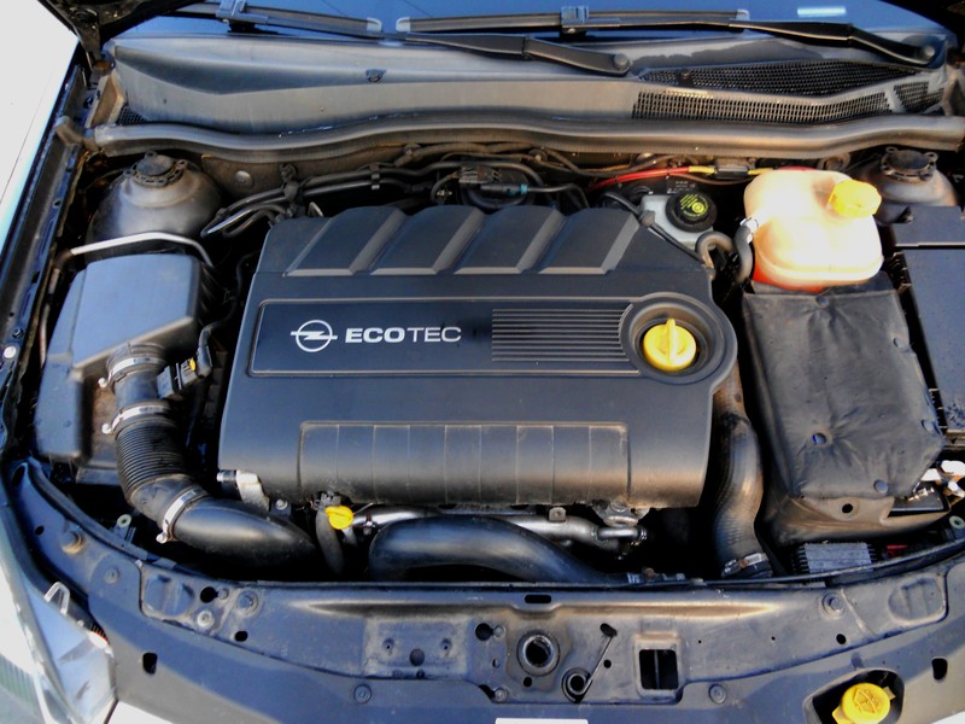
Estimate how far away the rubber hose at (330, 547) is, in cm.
95.1
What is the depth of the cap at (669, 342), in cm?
90.0
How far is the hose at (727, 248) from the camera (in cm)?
102.0
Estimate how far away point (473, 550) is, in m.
0.863
